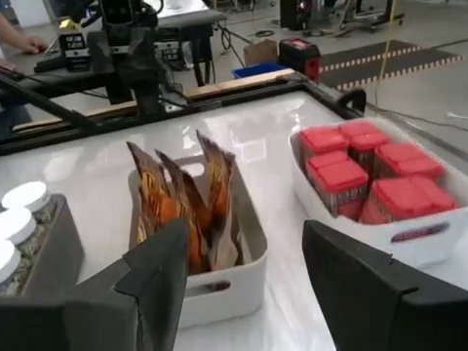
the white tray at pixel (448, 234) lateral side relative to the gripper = Right.
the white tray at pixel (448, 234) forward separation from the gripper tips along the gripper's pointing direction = 0.173 m.
